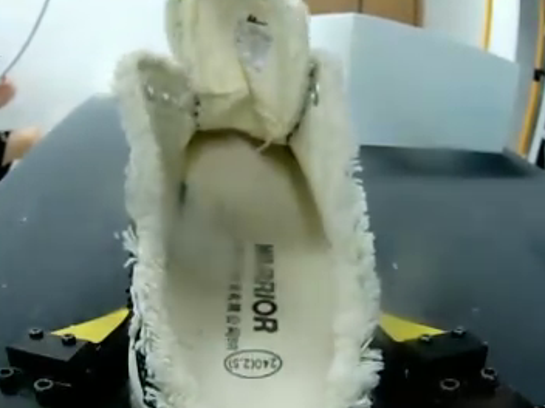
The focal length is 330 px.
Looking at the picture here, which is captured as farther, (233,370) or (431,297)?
(431,297)

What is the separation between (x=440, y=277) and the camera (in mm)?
166

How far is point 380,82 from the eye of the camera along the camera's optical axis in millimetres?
320

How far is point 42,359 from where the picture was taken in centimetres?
5.8

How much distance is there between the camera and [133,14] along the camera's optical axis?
120.1 cm

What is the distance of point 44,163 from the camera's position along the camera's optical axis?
0.868ft

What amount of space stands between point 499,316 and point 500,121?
1.220 ft

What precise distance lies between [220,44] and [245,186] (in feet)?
0.242

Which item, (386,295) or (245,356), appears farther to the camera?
(386,295)

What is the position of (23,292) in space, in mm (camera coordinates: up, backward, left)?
(-45, -124, 122)

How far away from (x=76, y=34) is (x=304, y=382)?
164.0 cm

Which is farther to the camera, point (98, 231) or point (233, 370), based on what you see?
point (98, 231)

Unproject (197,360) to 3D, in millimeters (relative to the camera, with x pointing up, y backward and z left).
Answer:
(-49, -92, 23)

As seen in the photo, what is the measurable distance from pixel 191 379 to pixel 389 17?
1.689 metres

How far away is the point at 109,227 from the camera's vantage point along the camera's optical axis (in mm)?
182

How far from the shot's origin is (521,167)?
14.30 inches

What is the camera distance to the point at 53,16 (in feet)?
3.556

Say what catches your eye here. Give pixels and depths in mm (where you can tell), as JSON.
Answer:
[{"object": "tongue", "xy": [237, 20]}, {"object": "insole", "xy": [253, 300], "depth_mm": 115}]
